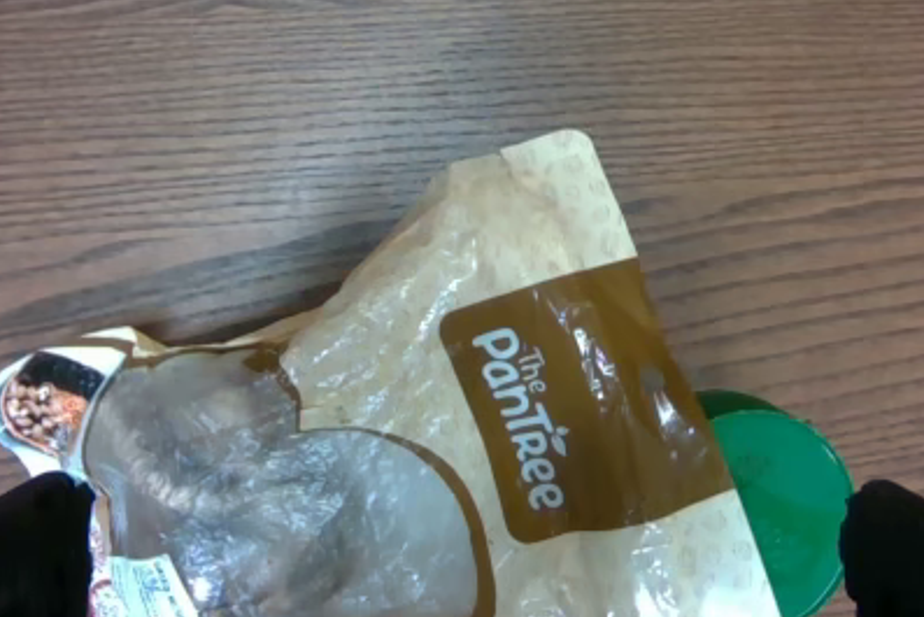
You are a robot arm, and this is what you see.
Does the end effector need a leftward or rightward shift to align with the green-lidded jar?

right

At what distance from the camera does the green-lidded jar appear? No need to be exact. Say it as you would aloud.

eight inches

